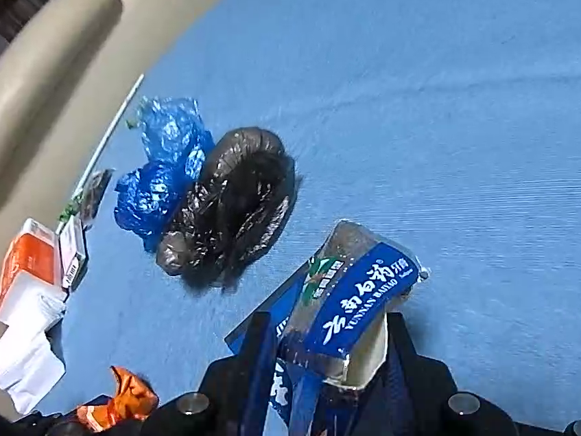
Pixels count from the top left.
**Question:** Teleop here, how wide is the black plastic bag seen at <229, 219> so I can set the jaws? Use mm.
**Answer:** 67

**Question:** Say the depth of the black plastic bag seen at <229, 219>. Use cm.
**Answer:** 25.9

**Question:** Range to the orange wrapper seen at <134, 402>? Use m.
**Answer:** 0.244

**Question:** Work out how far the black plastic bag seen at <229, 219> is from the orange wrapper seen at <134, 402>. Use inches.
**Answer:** 5.6

